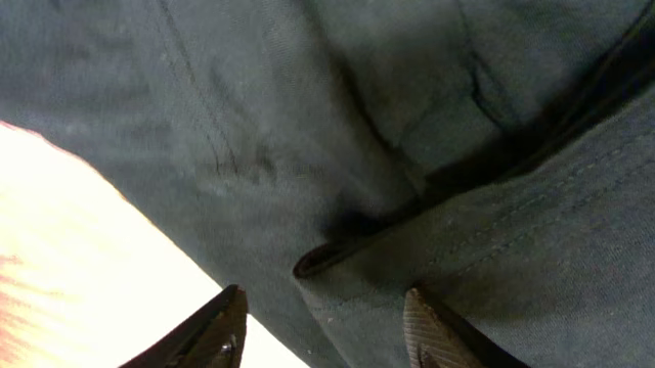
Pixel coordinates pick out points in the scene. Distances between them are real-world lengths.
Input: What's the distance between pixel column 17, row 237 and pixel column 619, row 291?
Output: 11.5 in
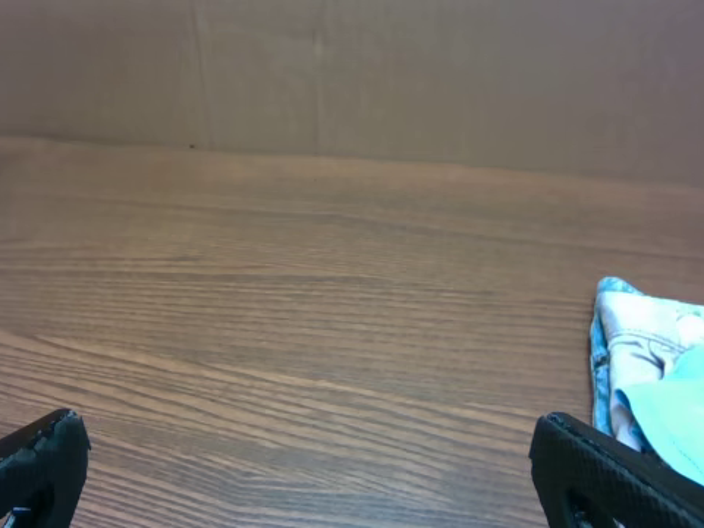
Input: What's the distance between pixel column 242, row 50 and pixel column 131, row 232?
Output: 10.6 in
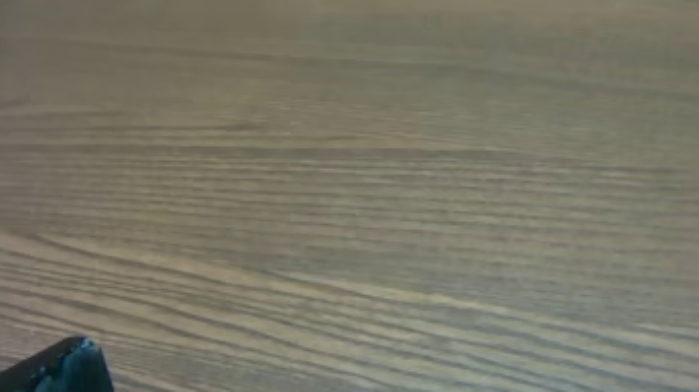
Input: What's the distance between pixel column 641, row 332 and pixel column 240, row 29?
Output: 16.1 in
